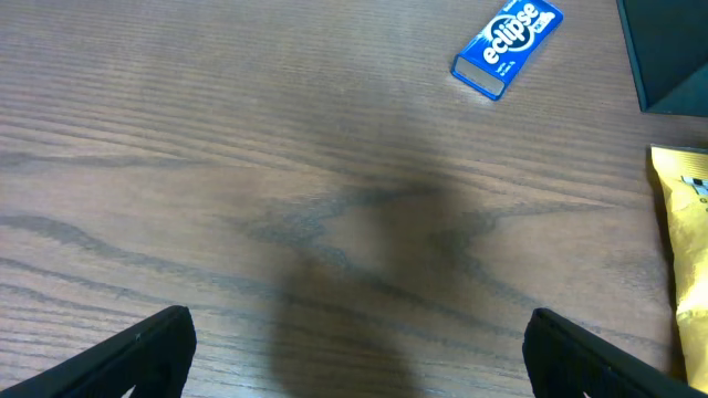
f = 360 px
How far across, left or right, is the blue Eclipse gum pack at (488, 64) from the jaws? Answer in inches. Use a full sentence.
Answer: To be in line with the blue Eclipse gum pack at (488, 64), the fingertips should slide 3.3 in right.
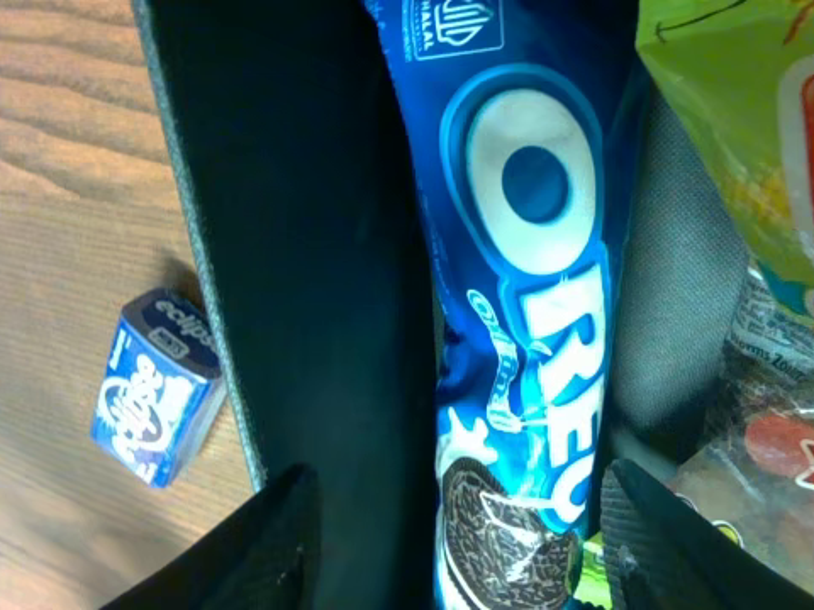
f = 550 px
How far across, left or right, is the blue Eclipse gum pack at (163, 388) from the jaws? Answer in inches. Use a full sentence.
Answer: To be in line with the blue Eclipse gum pack at (163, 388), the fingertips should slide 3.8 in left.
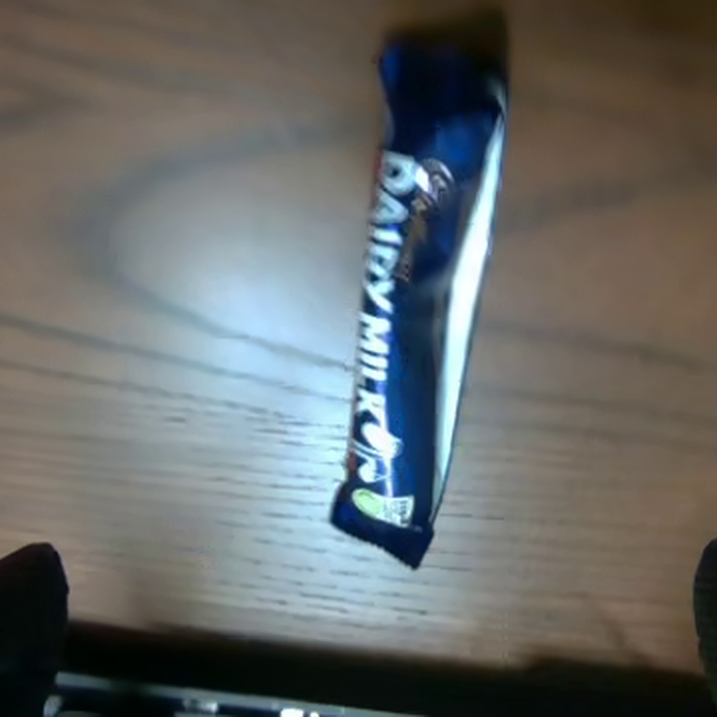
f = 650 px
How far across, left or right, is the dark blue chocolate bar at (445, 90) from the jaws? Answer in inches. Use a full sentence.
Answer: To be in line with the dark blue chocolate bar at (445, 90), the fingertips should slide 0.7 in right.
